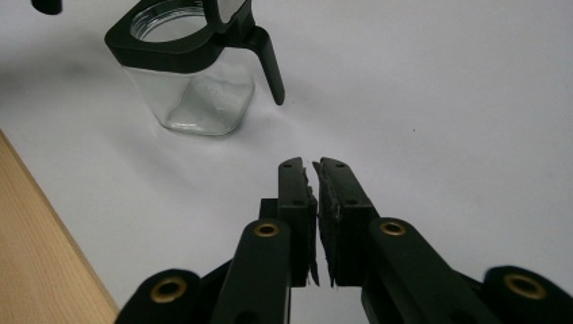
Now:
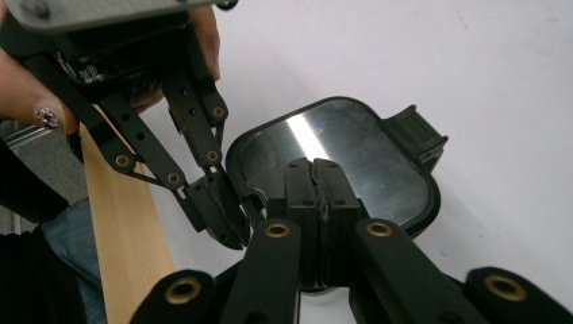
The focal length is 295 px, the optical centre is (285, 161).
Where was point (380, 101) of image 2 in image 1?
hidden
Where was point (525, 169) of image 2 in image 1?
[320, 56]
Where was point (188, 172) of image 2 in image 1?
[55, 125]
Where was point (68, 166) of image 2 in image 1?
out of view
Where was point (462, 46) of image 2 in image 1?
out of view
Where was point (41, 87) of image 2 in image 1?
out of view
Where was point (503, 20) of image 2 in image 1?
out of view
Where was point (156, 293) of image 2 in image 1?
on the gripper
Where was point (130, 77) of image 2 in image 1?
out of view
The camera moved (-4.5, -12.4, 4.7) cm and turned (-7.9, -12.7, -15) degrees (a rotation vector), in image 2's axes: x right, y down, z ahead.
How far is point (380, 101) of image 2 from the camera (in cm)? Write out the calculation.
Match in image 1: hidden, so can't triangulate
Depth ≈ 24.7 cm
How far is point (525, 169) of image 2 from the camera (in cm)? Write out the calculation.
Match in image 1: (320, 56)
Lens distortion: small
Corrected for the turn = (320, 56) rotated by (7.9, 12.7, 15) degrees = (429, 23)
Shift in y = 23 - 169 = -146 px
Pixels from centre = 23 - 161 = -138 px
Depth = (focal length * move down - pixels from centre * move ahead) / shift = (295 * (-12.4) - (-138) * 4.7) / (-146) = (-3658 - (-648.6)) / (-146) = -3009.4 / (-146) = 20.6 cm
